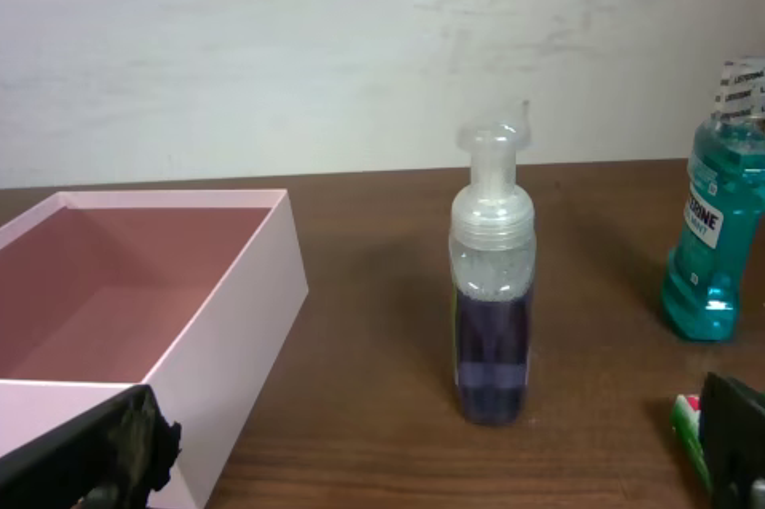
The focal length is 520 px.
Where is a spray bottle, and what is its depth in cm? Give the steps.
Pixel: (494, 208)
Opposite edges: (451, 263), (534, 263)
Apparent size = 534 - 451 = 83 px
True size ≈ 4.1 cm
Depth = focal length · true size / apparent size = 520 · 4.1 / 83 = 25.7 cm
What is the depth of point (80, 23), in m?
0.57
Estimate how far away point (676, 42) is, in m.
0.54
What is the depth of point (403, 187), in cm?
58.6
